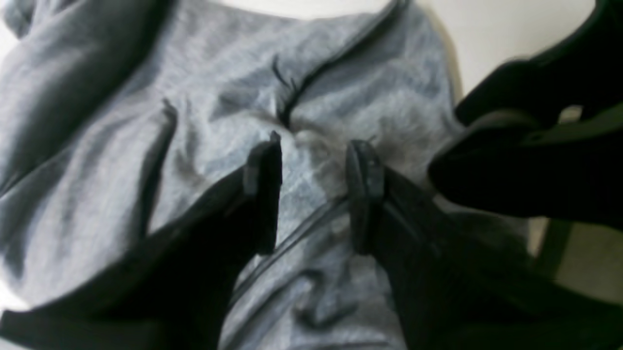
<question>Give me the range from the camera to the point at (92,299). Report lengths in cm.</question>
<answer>4.7 centimeters</answer>
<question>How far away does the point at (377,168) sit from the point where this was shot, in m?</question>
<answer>0.085 meters</answer>
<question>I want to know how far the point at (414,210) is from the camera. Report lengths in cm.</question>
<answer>7.4 centimeters</answer>
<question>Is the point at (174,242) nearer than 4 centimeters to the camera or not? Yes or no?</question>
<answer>no</answer>
